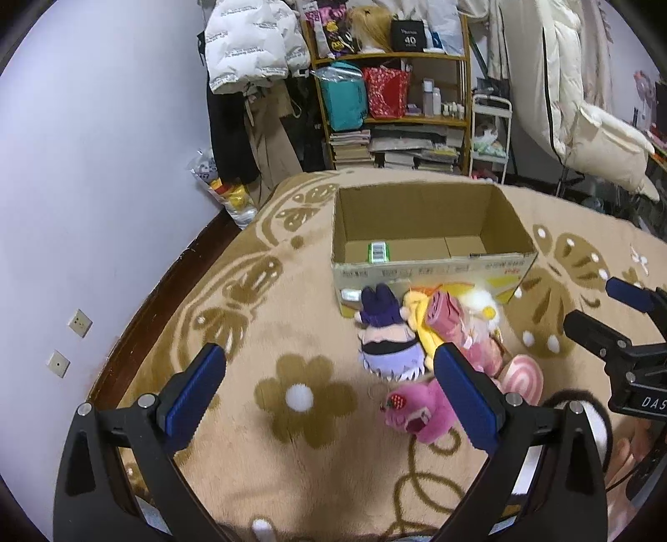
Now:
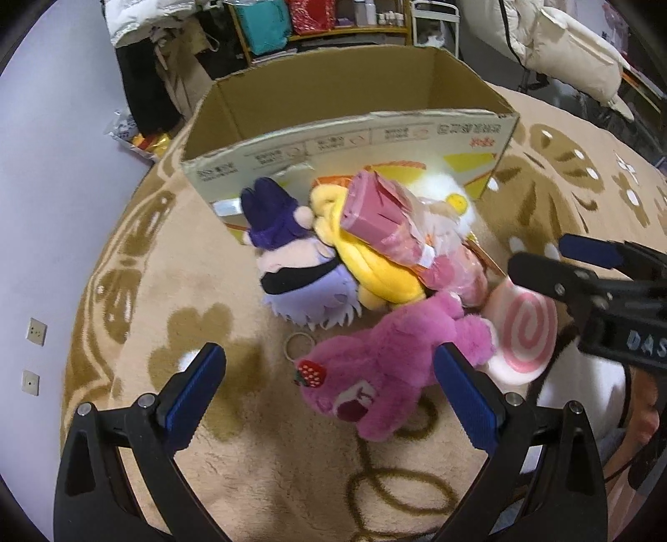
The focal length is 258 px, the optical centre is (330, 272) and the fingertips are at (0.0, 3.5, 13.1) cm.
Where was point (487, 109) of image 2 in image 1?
[517, 252]
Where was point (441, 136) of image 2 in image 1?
[487, 269]
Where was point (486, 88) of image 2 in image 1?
[520, 226]
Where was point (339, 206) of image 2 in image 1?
[423, 308]
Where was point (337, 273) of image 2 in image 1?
[415, 347]
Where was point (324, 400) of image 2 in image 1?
[401, 418]
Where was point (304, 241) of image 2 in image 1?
[399, 325]
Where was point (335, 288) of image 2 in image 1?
[413, 356]
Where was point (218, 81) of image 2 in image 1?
[341, 192]
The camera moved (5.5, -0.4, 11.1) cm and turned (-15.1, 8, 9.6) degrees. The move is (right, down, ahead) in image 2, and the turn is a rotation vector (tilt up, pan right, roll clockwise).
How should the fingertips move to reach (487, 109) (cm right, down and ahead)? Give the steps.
Match in image 1: (517, 252)
Lens distortion: too large to triangulate
Estimated depth ~ 15.7 cm
Right of the camera ~ 13.6 cm
Down from the camera ~ -14.0 cm
Offset = (right, down, depth) - fingertips = (13.6, -14.0, 15.7) - (0.0, 3.5, 13.1) = (13.6, -17.5, 2.6) cm
If I closed now, would that point be between the fingertips? no
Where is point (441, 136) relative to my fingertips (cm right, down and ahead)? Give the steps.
Match in image 1: (487, 269)
Lens distortion: too large to triangulate
Estimated depth ~ 14.4 cm
Right of the camera ~ 7.5 cm
Down from the camera ~ -9.1 cm
Offset = (right, down, depth) - fingertips = (7.5, -9.1, 14.4) - (0.0, 3.5, 13.1) = (7.5, -12.6, 1.3) cm
If I closed now, would that point be between the fingertips? no
